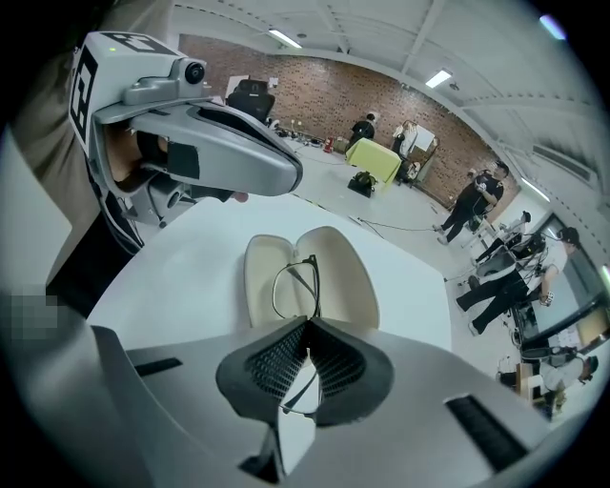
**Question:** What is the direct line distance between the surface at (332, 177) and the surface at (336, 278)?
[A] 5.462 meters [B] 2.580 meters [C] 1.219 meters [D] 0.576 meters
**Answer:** [B] 2.580 meters

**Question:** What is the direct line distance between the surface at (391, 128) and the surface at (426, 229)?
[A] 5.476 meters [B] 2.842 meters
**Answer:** [B] 2.842 meters

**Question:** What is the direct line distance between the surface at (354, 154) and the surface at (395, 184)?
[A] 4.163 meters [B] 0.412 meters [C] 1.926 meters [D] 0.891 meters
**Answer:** [C] 1.926 meters

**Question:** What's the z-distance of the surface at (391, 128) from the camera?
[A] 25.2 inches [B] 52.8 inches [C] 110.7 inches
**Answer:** [C] 110.7 inches

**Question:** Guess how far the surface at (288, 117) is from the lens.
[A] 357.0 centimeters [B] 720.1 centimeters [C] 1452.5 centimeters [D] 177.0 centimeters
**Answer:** [A] 357.0 centimeters

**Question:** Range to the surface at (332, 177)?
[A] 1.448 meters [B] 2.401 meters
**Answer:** [B] 2.401 meters

